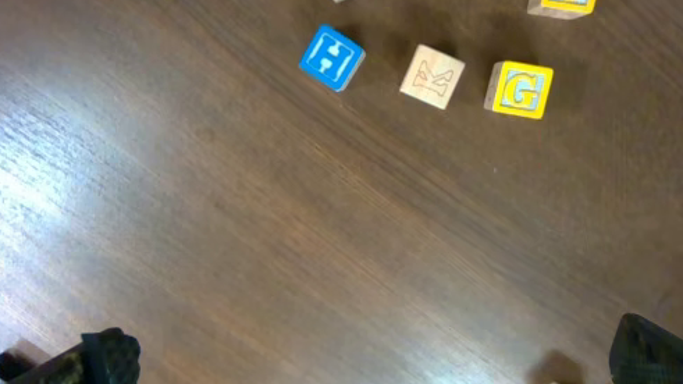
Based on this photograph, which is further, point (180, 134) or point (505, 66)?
point (180, 134)

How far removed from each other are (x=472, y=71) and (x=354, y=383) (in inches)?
10.04

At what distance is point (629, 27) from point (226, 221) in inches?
12.08

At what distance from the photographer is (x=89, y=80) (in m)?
0.33

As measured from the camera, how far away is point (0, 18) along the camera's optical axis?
0.33 m

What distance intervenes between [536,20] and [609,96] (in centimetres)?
7.1

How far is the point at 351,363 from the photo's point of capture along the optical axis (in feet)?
1.18

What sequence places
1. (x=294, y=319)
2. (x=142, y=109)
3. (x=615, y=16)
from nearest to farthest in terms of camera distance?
(x=615, y=16) → (x=142, y=109) → (x=294, y=319)

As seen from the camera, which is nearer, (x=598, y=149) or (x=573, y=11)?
(x=573, y=11)

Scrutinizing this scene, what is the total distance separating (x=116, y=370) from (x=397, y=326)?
11.22 inches

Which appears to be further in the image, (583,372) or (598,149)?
(583,372)

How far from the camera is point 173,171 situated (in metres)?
0.34

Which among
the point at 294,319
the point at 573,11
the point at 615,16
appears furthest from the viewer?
the point at 294,319

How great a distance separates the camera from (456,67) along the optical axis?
269mm

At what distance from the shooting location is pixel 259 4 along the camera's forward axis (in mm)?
305

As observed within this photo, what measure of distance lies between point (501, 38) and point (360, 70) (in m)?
0.10

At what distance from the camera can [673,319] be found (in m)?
0.32

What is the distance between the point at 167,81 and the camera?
325 mm

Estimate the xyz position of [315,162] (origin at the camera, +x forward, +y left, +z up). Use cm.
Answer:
(32.5, 1.9, 2.1)

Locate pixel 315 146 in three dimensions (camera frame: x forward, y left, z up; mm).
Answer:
(322, 18, 32)

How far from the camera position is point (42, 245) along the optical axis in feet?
1.21

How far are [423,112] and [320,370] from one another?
0.718 feet

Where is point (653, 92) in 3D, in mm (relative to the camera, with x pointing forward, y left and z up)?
(286, -205, 66)
